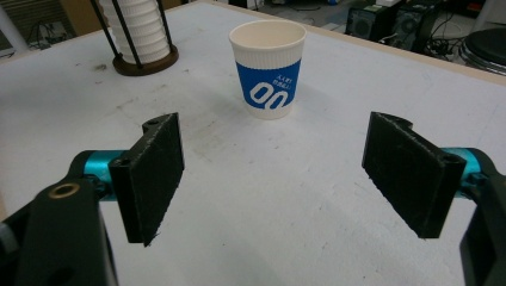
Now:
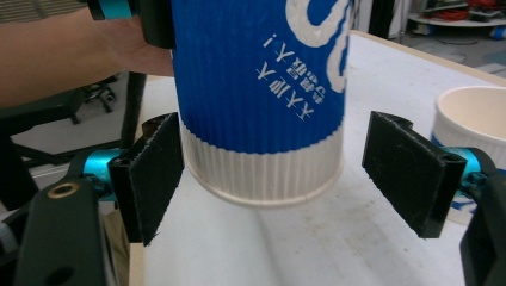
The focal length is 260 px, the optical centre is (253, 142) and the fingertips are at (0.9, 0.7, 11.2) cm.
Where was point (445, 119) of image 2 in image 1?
[235, 45]
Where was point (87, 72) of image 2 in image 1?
out of view
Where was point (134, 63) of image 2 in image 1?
out of view
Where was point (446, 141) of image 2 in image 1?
[241, 60]
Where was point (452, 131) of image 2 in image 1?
[243, 52]
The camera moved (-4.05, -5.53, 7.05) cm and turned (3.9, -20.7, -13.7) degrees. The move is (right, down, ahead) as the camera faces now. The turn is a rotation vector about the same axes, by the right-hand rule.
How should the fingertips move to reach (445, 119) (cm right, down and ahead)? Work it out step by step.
Match in image 1: (235, 45)
Lens distortion: small
Without the rotation = (235, 45) rotated by (-3.9, 20.7, 13.7) degrees = (352, 70)
Disparity in x = 352 - 445 = -93 px
Pixels from centre = 352 - 253 = 99 px
Depth = (focal length * move right - pixels from centre * move ahead) / disparity = (260 * (-4.05) - 99 * 7.05) / (-93) = (-1053 - 697.95) / (-93) = -1750.95 / (-93) = 18.8 cm
Right of the camera ~ 14.1 cm
Down from the camera ~ -1.7 cm
From the fingertips = (right, down, depth) - fingertips = (14.1, -1.7, 18.8) - (0.9, 0.7, 11.2) = (13.2, -2.4, 7.6) cm
If I closed now, would that point be between the fingertips? no
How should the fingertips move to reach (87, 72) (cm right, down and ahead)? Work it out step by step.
Match in image 1: out of view, so can't triangulate
Depth by eye ~ 24.6 cm
Right of the camera = (x - centre x) * depth / focal length = (87 - 253) * 24.6 / 260 = -15.7 cm
Down from the camera = (y - centre y) * depth / focal length = (72 - 142) * 24.6 / 260 = -6.6 cm
From the fingertips = (right, down, depth) - fingertips = (-15.7, -6.6, 24.6) - (0.9, 0.7, 11.2) = (-16.6, -7.3, 13.4) cm
If I closed now, would that point be between the fingertips? no
